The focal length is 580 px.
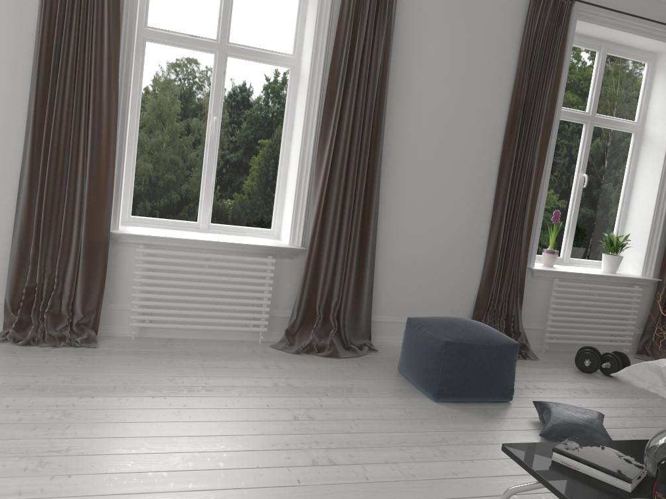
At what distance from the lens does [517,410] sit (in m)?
3.35

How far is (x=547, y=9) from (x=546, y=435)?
301cm

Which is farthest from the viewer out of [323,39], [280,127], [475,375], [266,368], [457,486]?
[280,127]

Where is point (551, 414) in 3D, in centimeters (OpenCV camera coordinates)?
(114, 86, 304)

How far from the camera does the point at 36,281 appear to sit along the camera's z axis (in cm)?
348

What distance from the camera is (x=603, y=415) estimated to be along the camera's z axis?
126 inches

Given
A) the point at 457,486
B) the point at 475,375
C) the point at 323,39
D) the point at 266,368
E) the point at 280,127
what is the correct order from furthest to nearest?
the point at 280,127
the point at 323,39
the point at 266,368
the point at 475,375
the point at 457,486

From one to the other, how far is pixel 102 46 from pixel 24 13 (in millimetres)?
457

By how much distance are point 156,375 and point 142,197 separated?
1.38 metres

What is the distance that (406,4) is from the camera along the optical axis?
4002mm

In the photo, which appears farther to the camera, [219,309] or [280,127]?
[280,127]

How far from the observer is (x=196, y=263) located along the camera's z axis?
3.74 metres

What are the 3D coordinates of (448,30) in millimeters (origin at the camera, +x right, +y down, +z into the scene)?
(814, -1549, 4124)

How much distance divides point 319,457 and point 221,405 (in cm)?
65

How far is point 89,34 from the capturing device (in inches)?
131

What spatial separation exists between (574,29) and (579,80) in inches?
22.8

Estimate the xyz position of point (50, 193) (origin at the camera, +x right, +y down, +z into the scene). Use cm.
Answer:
(-164, -32, 339)

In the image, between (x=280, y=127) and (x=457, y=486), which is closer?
(x=457, y=486)

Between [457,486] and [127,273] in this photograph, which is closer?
[457,486]

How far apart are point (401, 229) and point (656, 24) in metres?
2.69

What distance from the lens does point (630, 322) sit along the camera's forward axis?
491 cm

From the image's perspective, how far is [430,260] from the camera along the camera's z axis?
4.37 m

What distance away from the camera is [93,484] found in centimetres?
207
